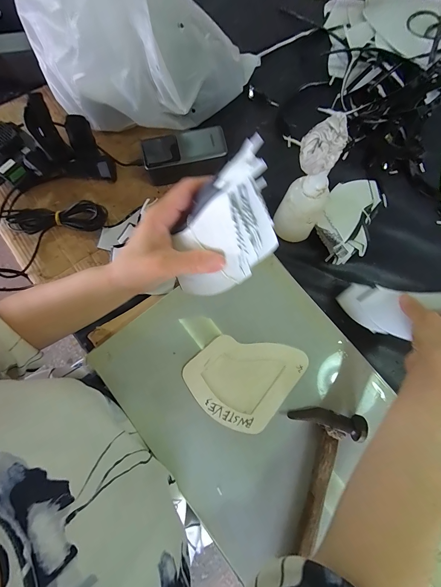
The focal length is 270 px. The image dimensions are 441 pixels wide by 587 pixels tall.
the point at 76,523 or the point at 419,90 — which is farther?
the point at 419,90

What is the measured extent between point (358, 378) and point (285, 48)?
60.3 centimetres

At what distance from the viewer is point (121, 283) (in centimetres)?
25.7

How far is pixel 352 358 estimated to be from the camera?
356 millimetres

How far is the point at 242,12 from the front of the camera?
1.854ft

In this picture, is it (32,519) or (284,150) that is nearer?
(32,519)

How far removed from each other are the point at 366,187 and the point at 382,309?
184 millimetres

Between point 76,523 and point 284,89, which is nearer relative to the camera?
point 76,523

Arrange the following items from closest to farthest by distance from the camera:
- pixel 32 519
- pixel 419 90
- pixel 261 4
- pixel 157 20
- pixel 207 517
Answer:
pixel 32 519 < pixel 207 517 < pixel 157 20 < pixel 419 90 < pixel 261 4

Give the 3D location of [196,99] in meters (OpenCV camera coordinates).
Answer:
(-0.038, -0.309, 0.425)

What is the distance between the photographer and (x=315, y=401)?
34.3 centimetres

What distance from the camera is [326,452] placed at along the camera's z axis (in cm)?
31.8

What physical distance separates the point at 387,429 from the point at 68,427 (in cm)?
30.3

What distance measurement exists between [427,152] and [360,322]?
0.348 m

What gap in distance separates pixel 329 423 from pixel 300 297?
161mm

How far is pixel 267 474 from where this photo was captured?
32.8 cm

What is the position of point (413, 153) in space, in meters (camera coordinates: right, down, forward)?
(0.328, -0.237, 0.454)

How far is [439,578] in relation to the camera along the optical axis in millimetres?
325

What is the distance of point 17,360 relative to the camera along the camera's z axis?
308 mm

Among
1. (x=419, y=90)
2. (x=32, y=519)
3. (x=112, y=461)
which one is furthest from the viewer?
(x=419, y=90)

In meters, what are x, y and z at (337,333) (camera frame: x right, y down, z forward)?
(0.160, 0.055, 0.367)

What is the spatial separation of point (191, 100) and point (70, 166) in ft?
0.712

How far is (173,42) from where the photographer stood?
401mm
